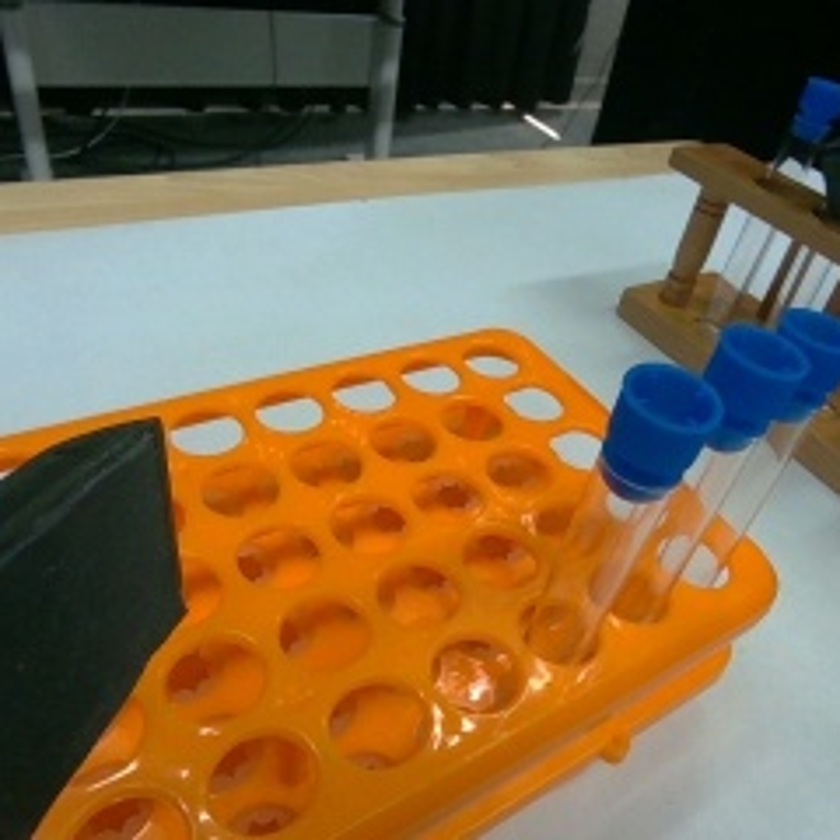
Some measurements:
Q1. Do you know how wide the blue-capped test tube near (x=670, y=407) is? Use centimeters.
A1. 1.4 centimeters.

Q2. How far is the orange rack from me, looking through this camera? Use centimeters.
A2. 14.6 centimeters.

Q3. Can you measure the orange rack near (x=344, y=708) to the blue-capped test tube near (x=670, y=407)? Use centimeters.
A3. 8.4 centimeters.

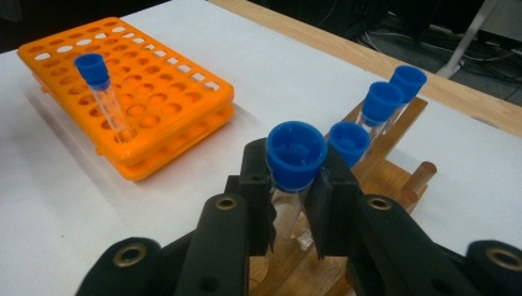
Q4. Do you know how wide the blue cap near (x=296, y=143) is? Use centimeters.
A4. 1.7 centimeters.

Q5. How far is the blue cap near (x=296, y=143) from me, looking through this camera? Use centimeters.
A5. 8.7 centimeters.

Q6. Can you measure the orange rack near (x=175, y=98) to the blue cap near (x=296, y=143)? Use centimeters.
A6. 18.8 centimeters.

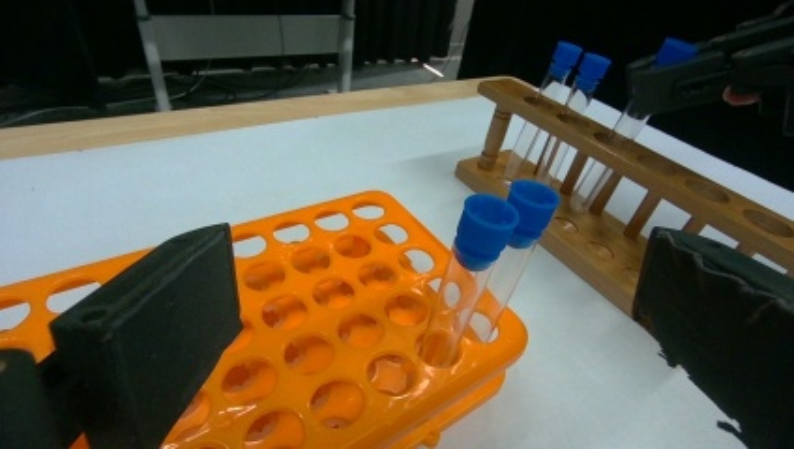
Q7. Do you know how wide the smooth matt blue plastic cap near (x=489, y=217) is? Use centimeters.
A7. 1.5 centimeters.

Q8. How far is the wooden rack from me, looking through this camera? Use centimeters.
A8. 28.7 centimeters.

Q9. Can you measure the wooden rack near (x=596, y=244) to the smooth matt blue plastic cap near (x=489, y=217)? Use centimeters.
A9. 20.6 centimeters.

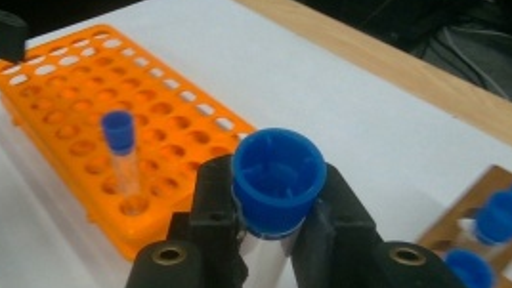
Q10. How far is the orange rack from me, looking through this camera? Use centimeters.
A10. 35.3 centimeters.

Q11. Can you measure the orange rack near (x=86, y=75) to the blue cap near (x=277, y=163)? Use centimeters.
A11. 30.6 centimeters.

